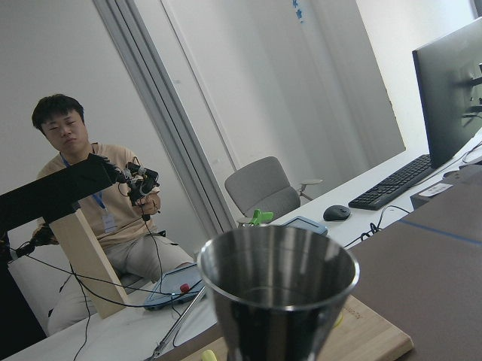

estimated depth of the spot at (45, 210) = 46.3 in
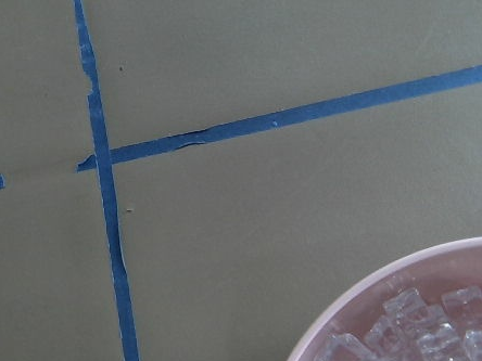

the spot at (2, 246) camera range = 12.8 in
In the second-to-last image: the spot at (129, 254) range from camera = 64.2 in
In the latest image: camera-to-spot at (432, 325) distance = 10.0 in
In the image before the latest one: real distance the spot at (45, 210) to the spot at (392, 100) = 83.1 in
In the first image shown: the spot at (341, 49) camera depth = 96.5 in
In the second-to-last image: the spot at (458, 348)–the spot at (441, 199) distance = 19.1 in
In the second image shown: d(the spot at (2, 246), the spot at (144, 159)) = 4.4 in
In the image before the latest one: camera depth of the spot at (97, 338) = 44.6 in
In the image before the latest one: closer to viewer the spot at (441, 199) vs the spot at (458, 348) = the spot at (458, 348)
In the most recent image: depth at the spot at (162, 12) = 13.4 in
